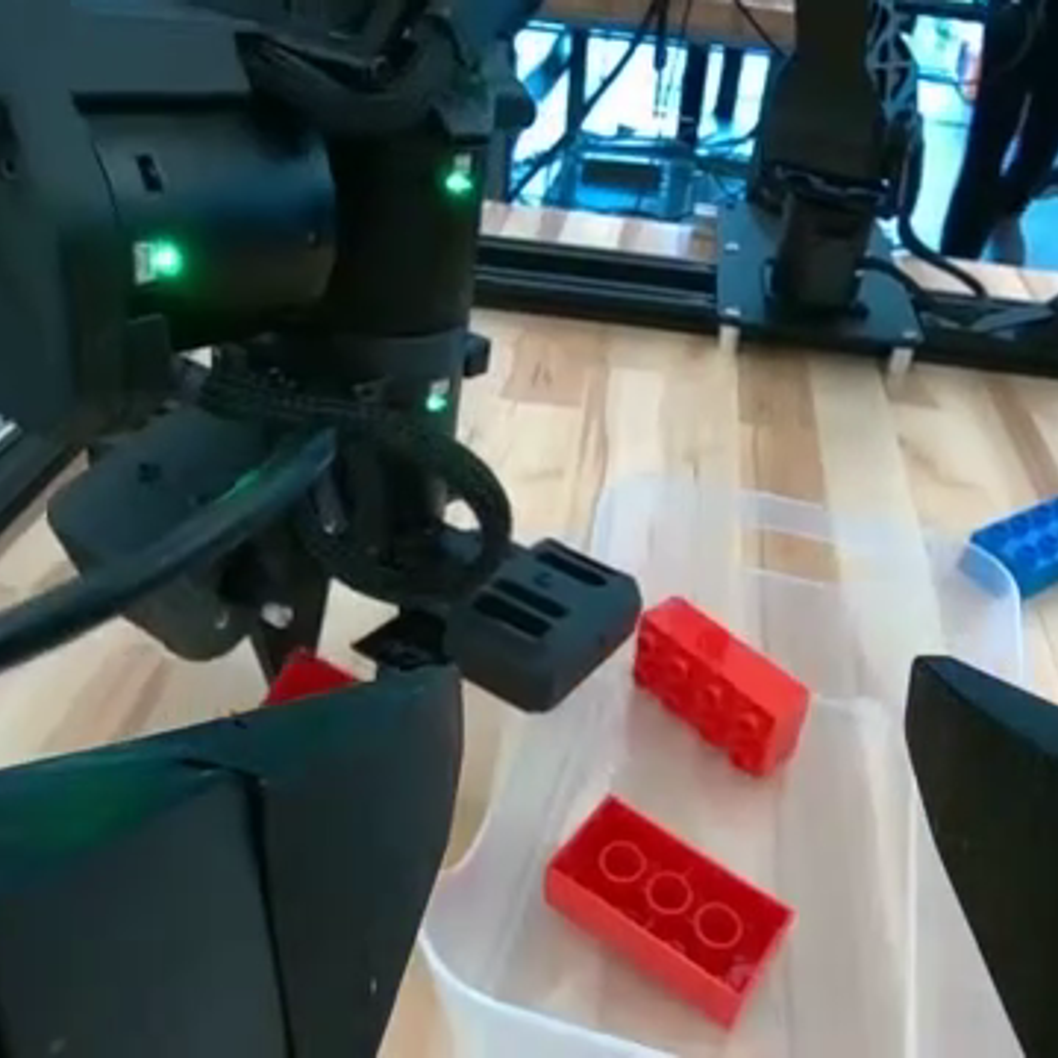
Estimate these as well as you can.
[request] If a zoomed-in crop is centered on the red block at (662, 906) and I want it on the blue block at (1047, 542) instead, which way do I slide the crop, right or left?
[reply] right
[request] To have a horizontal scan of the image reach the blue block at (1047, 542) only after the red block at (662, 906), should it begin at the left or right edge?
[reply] left
